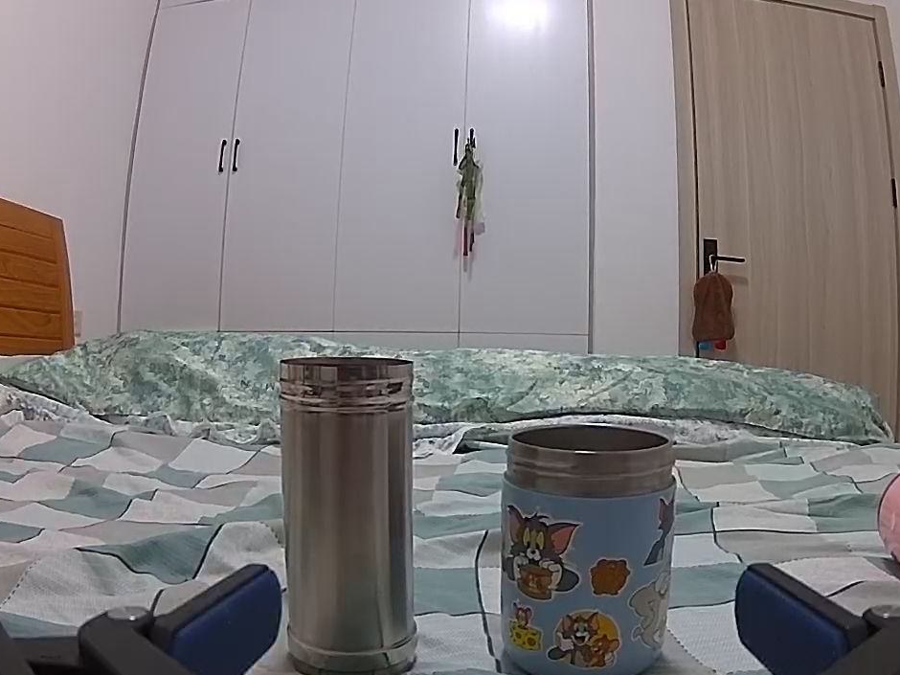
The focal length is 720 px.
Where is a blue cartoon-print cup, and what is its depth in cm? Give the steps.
Position in the image: (586, 491)
Endpoints: (502, 552), (670, 558)
Span in the image = √((670 - 502)² + (558 - 552)²) = 168 px
True span ≈ 7.7 cm
Distance from the camera = focal length · true span / span in the image = 720 · 7.7 / 168 = 33.0 cm
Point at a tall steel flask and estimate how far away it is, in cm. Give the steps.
Position in the image: (347, 414)
Endpoints: (284, 519), (411, 517)
Span in the image = √((411 - 284)² + (519 - 517)²) = 127 px
True span ≈ 5.8 cm
Distance from the camera = focal length · true span / span in the image = 720 · 5.8 / 127 = 32.9 cm
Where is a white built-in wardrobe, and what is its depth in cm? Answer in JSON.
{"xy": [335, 33], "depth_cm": 235.7}
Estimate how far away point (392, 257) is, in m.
2.382
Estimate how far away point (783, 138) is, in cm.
236.6
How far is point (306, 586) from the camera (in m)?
0.308
